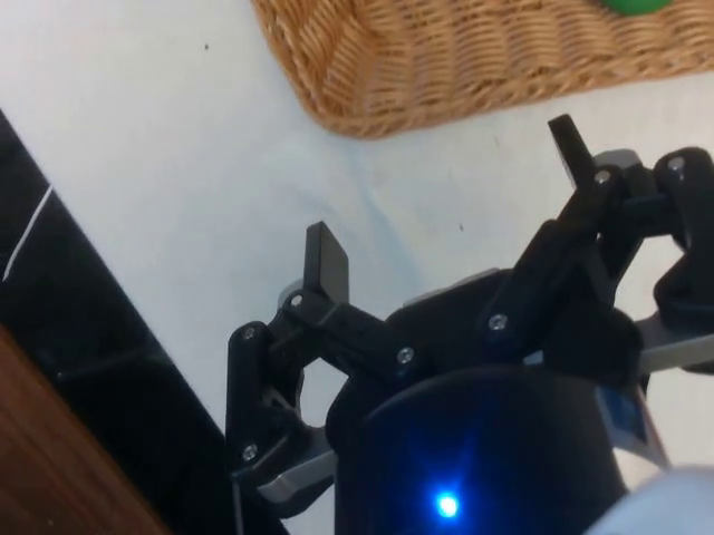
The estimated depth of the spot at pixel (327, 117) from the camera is 367 mm.
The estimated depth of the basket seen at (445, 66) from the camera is 367 mm.
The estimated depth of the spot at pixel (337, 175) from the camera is 460 mm.
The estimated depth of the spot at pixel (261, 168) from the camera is 467 mm.
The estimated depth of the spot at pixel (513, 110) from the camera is 410 mm.
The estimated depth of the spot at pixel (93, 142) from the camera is 479 mm.
